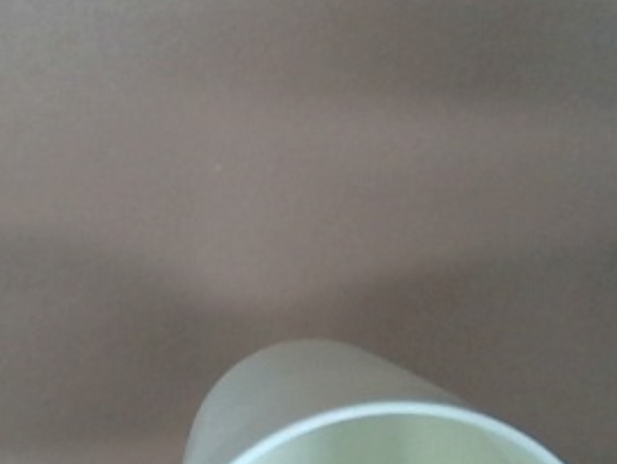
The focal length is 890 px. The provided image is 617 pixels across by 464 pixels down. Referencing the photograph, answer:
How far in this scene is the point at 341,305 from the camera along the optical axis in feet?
0.917

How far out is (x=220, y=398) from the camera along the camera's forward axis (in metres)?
0.207

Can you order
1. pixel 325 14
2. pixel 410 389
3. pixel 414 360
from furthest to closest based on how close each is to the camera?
pixel 414 360 > pixel 325 14 > pixel 410 389

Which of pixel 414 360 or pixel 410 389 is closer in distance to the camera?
pixel 410 389

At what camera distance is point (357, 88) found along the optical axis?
26.2 centimetres

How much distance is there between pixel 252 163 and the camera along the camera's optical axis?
0.266 m

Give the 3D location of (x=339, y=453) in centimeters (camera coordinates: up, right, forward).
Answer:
(-5.8, 0.8, 22.9)

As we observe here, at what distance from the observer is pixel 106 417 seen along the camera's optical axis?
28.6cm

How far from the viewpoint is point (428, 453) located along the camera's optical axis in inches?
8.72

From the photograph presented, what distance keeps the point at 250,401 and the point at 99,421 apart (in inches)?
4.96

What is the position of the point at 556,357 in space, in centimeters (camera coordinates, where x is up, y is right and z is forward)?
(-4.0, 7.8, 28.8)

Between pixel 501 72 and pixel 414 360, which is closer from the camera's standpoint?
pixel 501 72

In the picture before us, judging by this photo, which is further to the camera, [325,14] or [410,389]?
[325,14]

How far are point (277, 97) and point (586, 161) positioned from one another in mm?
93

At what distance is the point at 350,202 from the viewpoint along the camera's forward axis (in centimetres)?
27.1

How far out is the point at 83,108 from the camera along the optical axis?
0.259m

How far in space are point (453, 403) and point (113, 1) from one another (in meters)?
0.159

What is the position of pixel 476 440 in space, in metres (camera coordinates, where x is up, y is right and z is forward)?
(-0.049, 0.039, 0.210)

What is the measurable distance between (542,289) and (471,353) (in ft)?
0.097

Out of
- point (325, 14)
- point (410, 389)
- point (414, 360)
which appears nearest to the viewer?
point (410, 389)

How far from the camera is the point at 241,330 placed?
11.03 inches

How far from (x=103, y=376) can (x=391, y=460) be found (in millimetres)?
104

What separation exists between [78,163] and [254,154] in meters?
0.053
